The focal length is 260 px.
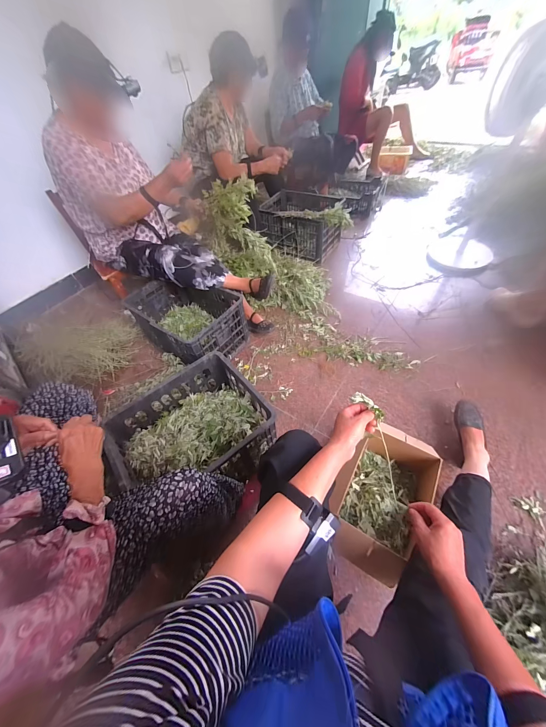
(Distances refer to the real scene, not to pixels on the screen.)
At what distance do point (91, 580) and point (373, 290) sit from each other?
1.53 m

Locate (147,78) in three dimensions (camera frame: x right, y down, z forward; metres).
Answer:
(-0.726, -1.647, 1.504)

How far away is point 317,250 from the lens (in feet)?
5.13

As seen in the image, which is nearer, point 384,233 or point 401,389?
point 401,389

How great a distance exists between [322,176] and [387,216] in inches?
23.04

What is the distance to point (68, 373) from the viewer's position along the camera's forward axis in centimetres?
117.1

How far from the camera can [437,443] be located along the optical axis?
3.064ft

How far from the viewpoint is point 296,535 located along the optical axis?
0.36 meters

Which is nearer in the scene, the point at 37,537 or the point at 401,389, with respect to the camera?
the point at 37,537

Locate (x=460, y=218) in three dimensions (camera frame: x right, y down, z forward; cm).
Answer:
(134.3, -103.5, 186.2)

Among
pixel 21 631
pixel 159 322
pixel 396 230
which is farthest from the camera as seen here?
pixel 396 230

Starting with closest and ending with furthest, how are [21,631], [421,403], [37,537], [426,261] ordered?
[21,631], [37,537], [421,403], [426,261]

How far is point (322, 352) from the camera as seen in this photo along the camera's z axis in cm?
120.4

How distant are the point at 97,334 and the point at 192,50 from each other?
169.5 cm

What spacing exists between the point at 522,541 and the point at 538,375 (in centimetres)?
67.7

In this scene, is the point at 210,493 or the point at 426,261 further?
the point at 426,261

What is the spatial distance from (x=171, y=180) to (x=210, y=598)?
1126 mm

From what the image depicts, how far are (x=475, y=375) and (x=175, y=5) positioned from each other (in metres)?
2.34

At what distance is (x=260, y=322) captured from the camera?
1.24 meters

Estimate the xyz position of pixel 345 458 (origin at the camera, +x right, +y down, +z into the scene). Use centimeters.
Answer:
(12.2, 16.1, 44.0)

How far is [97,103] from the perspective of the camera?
0.91m

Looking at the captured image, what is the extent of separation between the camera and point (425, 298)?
4.644 ft

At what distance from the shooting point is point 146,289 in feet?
3.88
